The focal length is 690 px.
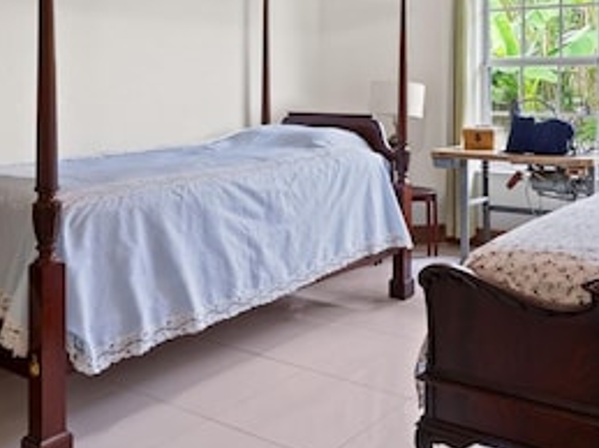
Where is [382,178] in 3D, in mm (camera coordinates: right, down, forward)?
(465, -252, 3749)

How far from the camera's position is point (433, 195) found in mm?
4387

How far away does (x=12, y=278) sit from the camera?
8.12ft

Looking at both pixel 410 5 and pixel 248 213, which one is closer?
pixel 248 213

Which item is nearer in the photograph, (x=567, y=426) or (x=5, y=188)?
(x=567, y=426)

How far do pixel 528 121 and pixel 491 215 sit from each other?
1.04 meters

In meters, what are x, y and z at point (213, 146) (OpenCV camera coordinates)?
(-0.43, -0.43, 3.82)

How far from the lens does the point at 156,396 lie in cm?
286

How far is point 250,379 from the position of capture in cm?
295

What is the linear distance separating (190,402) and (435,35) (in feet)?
10.7

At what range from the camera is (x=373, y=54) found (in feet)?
16.4

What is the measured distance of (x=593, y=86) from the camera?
4.36m

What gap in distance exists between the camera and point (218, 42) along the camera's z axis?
4293 mm

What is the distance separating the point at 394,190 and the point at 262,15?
1554 millimetres

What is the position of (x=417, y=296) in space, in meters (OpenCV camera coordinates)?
(0.69, 0.41, 3.94)

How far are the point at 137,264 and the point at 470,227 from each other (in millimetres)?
2937

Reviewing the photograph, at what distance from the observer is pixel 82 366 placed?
7.89 feet

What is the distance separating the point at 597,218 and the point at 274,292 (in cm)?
144

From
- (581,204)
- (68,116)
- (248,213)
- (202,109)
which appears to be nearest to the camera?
(581,204)

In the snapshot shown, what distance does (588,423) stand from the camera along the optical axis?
1.72 meters

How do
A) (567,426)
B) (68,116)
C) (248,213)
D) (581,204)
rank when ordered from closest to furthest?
(567,426)
(581,204)
(248,213)
(68,116)

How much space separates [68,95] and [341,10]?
2.18 meters
